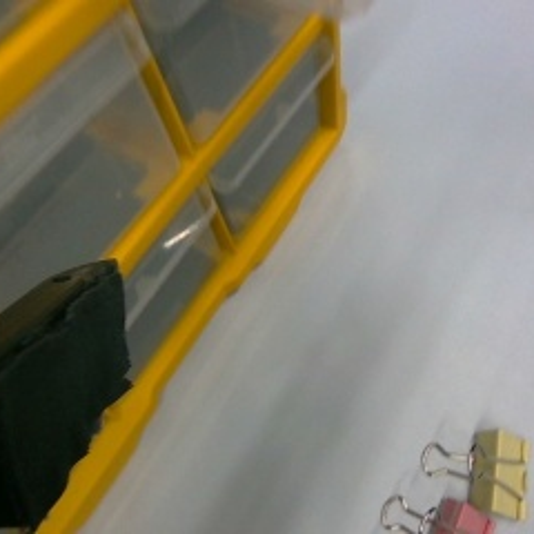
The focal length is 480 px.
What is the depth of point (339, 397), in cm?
29.5
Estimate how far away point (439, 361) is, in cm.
30.1
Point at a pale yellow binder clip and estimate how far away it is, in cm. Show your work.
Position in the image: (492, 470)
Edge pixels: (423, 471), (525, 475)
Apparent size = sqrt((525 - 423)^2 + (475 - 471)^2) = 102 px
Real size: about 5.4 cm
Depth = focal length * real size / apparent size = 480 * 5.4 / 102 = 25.4 cm
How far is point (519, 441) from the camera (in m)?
0.27
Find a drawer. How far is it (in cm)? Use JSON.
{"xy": [30, 210], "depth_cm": 16.4}
